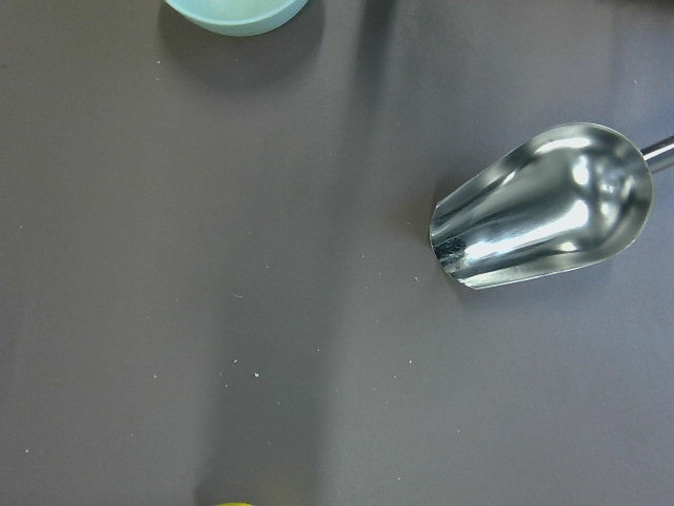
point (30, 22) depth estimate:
40.0 centimetres
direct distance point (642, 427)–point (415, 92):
30.2 centimetres
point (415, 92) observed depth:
37.8 centimetres
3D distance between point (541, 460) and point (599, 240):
16.6 centimetres
